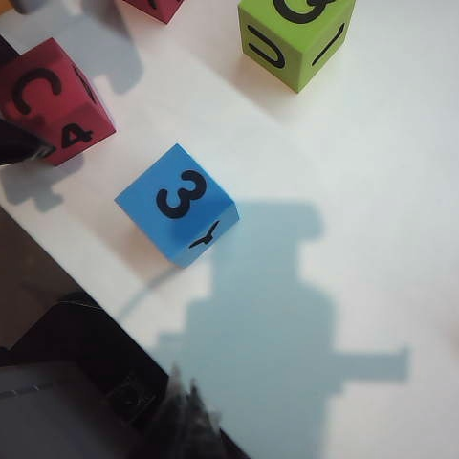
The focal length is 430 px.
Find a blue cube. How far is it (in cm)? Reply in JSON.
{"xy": [175, 201], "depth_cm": 24.9}
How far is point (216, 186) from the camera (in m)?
0.248
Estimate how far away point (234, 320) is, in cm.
28.5
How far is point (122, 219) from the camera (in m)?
0.302
